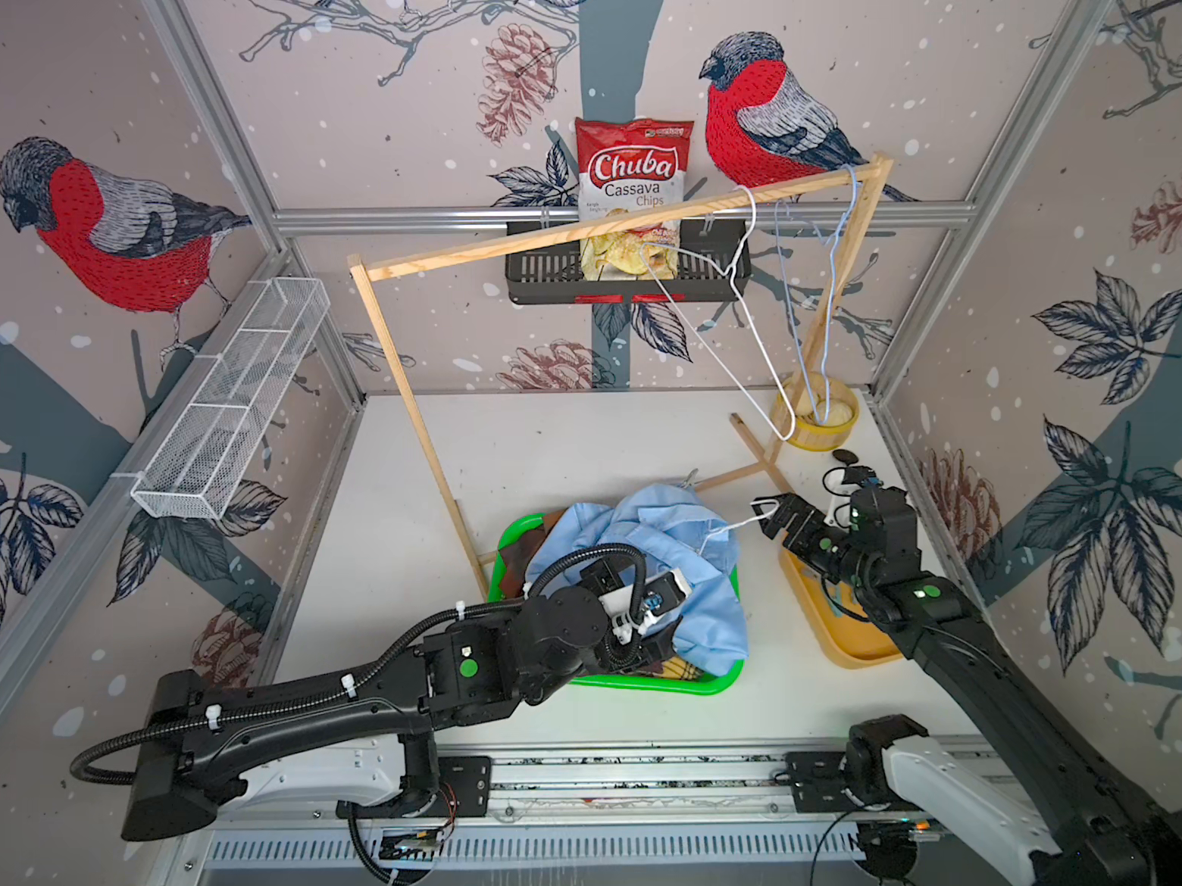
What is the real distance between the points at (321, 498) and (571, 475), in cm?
51.5
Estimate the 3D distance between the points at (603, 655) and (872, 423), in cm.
90.2
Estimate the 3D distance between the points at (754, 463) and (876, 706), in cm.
46.5
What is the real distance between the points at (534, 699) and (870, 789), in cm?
46.3
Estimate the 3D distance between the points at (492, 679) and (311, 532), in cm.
74.9
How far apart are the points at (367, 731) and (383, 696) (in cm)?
2.9
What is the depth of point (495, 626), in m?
0.53
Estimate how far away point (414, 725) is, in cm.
45.8
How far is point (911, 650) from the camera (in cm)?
55.8
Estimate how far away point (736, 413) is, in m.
1.17
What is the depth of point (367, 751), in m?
0.61
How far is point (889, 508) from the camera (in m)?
0.60
